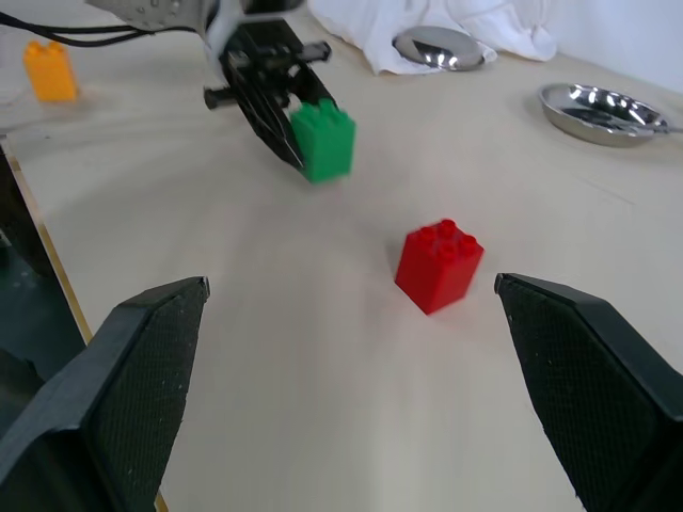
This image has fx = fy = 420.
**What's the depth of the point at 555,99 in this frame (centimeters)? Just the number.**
50.1

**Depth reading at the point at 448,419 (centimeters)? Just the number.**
18.6

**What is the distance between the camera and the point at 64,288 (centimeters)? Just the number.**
22.8

